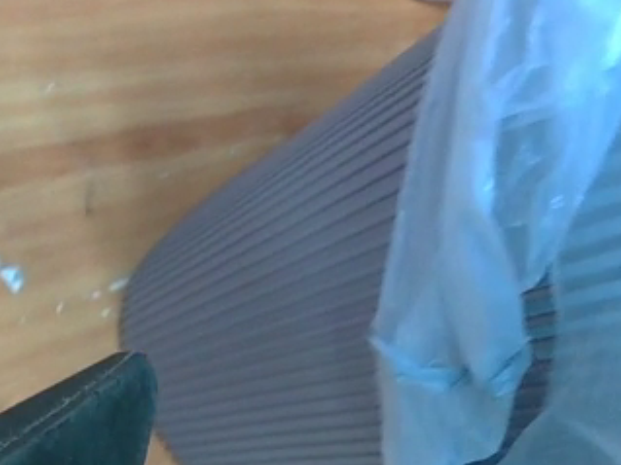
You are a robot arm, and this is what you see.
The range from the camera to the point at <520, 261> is 15 centimetres.
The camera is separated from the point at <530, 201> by 14 centimetres.
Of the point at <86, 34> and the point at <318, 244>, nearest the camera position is the point at <318, 244>.
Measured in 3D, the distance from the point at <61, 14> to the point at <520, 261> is 27 centimetres.
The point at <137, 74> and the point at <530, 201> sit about 27 centimetres from each other.
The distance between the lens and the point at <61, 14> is 36 centimetres.
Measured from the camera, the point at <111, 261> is 34 centimetres away.
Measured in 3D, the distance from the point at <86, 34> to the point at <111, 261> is 10 centimetres.
